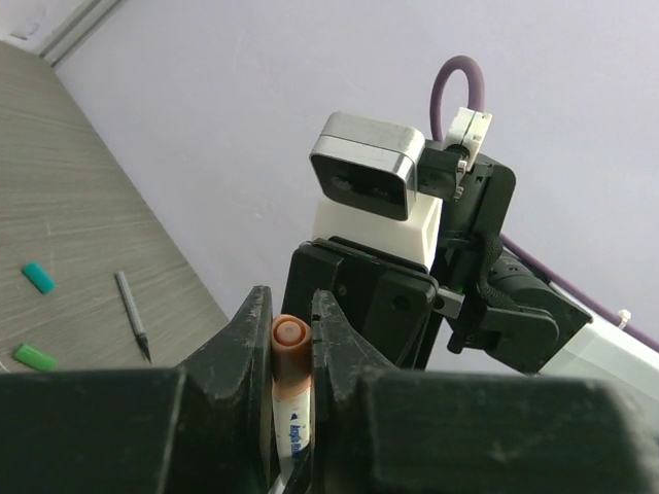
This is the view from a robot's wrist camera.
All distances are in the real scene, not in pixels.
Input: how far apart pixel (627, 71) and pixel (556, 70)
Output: 8.9cm
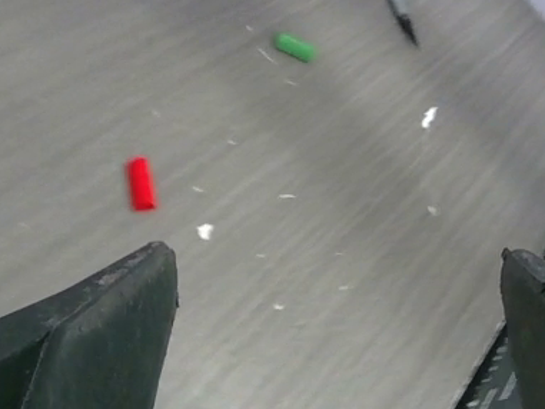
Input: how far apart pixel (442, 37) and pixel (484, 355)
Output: 30.0cm
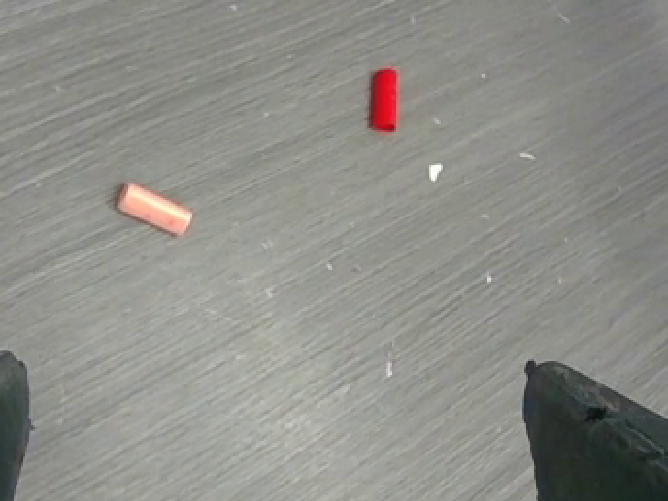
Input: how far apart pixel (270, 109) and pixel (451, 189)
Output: 10.7cm
